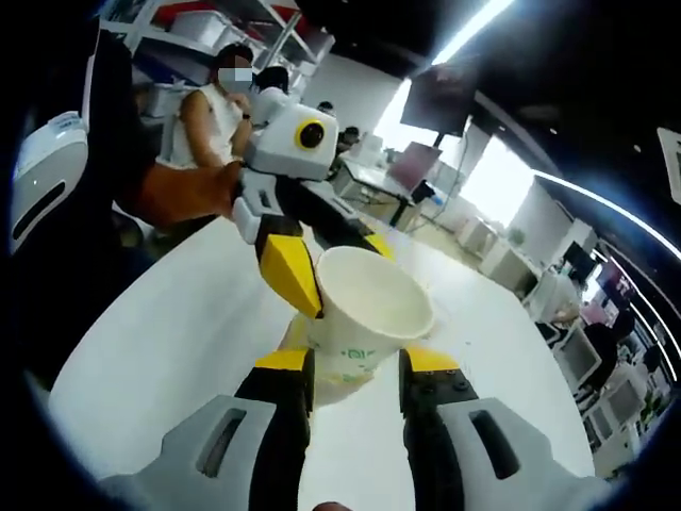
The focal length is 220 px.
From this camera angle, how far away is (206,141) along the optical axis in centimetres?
78.5

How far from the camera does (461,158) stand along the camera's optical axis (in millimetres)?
4349

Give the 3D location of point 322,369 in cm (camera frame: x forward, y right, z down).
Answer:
(12.0, -1.9, 7.4)

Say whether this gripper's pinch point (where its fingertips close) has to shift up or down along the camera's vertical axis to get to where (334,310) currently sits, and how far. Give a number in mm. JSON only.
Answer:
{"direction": "up", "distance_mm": 26}

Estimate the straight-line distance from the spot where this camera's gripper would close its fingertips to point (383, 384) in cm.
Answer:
19.3

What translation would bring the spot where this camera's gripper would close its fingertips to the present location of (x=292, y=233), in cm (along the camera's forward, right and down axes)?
(0.2, -4.8, -6.3)

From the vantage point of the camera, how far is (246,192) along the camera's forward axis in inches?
5.59

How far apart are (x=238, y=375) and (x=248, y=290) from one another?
0.444ft

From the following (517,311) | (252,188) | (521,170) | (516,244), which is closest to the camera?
(252,188)

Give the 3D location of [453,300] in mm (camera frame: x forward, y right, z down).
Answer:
(567, 274, 148)

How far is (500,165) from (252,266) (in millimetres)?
5779

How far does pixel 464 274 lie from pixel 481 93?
12.912 feet

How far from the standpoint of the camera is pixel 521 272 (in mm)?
3168

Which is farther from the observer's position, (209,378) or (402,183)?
(402,183)

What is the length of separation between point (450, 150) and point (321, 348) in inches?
203.90

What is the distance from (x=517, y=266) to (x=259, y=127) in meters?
4.204

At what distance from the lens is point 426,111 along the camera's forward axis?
33.61 inches

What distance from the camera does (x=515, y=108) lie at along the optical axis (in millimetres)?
2508

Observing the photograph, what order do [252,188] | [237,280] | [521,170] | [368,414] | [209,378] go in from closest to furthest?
[252,188] < [209,378] < [368,414] < [237,280] < [521,170]

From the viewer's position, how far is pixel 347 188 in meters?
2.239

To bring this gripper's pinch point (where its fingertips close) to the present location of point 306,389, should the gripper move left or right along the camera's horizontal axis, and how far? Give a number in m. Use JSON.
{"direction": "left", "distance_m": 0.030}

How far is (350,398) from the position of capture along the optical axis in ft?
0.750

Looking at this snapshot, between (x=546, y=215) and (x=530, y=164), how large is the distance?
159.5 cm

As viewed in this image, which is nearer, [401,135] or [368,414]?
[368,414]

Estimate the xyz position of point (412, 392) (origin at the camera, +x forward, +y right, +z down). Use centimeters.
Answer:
(7.0, 2.2, 5.4)

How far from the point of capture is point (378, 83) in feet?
12.737

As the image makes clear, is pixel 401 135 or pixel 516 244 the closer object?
pixel 516 244
